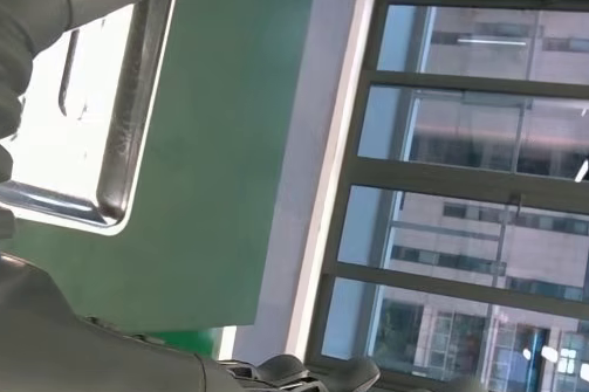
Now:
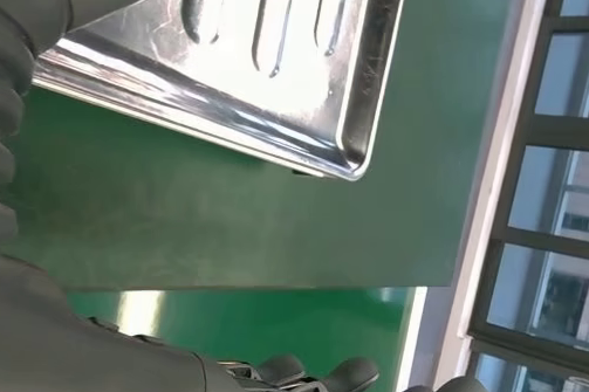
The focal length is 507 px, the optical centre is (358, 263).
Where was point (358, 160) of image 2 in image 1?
[117, 216]
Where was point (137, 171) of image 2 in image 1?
out of view
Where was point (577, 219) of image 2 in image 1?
[409, 251]
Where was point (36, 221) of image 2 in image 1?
out of view
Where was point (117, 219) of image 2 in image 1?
out of view
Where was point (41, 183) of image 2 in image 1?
out of view
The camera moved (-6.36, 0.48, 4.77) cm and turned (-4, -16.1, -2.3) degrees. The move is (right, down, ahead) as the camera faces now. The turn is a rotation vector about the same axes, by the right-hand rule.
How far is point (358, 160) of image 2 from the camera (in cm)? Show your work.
In image 1: (117, 216)
Lens distortion: small
Without the rotation = (117, 216) rotated by (4, 16.1, 2.3) degrees = (276, 179)
Disparity in x = 276 - 358 = -82 px
Pixels from centre = 276 - 358 = -82 px
Depth = (focal length * move right - pixels from centre * move ahead) / disparity = (507 * (-6.36) - (-82) * 4.77) / (-82) = (-3224.52 - (-391.14)) / (-82) = -2833.38 / (-82) = 34.6 cm
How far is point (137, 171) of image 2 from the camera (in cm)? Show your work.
In image 1: out of view, so can't triangulate
Depth ≈ 30.8 cm
